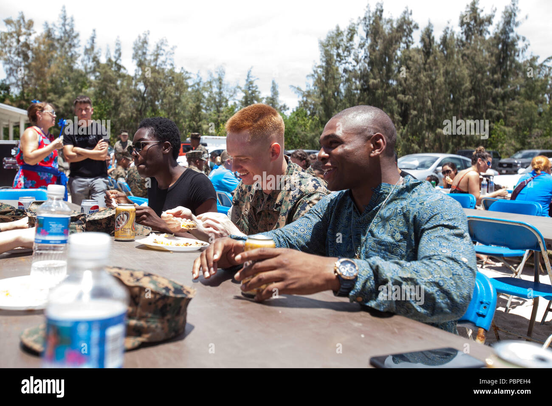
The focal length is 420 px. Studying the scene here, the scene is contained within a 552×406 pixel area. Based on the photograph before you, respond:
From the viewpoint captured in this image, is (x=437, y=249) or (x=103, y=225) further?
(x=103, y=225)

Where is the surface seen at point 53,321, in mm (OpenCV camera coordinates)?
(-379, 202, 723)

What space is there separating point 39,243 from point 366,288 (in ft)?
3.71

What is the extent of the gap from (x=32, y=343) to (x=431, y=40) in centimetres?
3423

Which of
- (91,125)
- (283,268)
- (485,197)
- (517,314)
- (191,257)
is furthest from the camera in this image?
(485,197)

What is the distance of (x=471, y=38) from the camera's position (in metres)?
32.8

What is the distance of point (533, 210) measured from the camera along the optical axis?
5582 mm

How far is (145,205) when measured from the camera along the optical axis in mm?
2965

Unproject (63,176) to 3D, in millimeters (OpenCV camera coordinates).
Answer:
(-2840, -360, 5660)

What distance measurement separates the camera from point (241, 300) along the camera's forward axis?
1.49 meters

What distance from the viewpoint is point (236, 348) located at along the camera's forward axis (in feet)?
3.49

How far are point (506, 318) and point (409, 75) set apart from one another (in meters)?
28.2

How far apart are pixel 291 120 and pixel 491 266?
3503cm

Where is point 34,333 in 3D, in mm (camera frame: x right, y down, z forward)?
(-578, 312, 1017)

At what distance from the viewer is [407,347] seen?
1.12 meters

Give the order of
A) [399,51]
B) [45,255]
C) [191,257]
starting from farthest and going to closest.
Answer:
[399,51] > [191,257] > [45,255]

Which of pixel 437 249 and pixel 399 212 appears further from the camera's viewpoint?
pixel 399 212

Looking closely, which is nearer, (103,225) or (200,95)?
(103,225)

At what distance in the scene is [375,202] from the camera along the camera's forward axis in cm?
189

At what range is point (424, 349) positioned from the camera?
43.5 inches

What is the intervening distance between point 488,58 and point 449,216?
34525 mm

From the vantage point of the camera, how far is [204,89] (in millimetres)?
42406
